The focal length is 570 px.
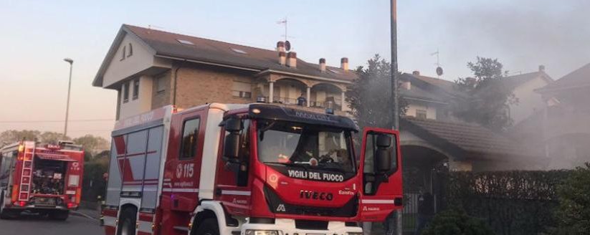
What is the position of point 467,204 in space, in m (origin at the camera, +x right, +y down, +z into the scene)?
(3.31, 1.67, 11.04)

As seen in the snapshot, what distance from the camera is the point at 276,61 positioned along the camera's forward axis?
32.9 metres

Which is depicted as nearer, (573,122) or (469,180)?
(469,180)

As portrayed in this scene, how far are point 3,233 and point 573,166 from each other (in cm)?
1471

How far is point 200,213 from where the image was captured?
26.6 ft

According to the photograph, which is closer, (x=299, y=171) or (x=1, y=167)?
(x=299, y=171)

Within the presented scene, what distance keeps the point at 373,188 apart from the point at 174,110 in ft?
12.3

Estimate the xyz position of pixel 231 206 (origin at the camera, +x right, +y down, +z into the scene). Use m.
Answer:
(-0.81, 1.15, 7.35)

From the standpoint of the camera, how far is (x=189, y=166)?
8540mm

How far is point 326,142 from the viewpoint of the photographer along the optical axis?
7751 mm

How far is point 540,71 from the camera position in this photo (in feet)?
65.6

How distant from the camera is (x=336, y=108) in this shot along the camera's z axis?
30111 millimetres

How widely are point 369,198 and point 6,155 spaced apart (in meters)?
17.1

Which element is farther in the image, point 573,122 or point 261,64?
point 261,64

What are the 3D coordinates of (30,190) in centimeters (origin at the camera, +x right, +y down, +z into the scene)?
(-882, 245, 1900)

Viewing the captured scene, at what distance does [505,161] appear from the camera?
48.4 ft

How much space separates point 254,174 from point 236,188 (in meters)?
0.42

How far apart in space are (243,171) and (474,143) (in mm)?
8793

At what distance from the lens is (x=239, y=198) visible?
23.7 feet

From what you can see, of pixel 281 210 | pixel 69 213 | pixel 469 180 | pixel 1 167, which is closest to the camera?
pixel 281 210

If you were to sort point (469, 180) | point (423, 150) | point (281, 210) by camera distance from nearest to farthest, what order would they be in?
1. point (281, 210)
2. point (469, 180)
3. point (423, 150)

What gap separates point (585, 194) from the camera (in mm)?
7272

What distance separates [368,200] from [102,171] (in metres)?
22.3
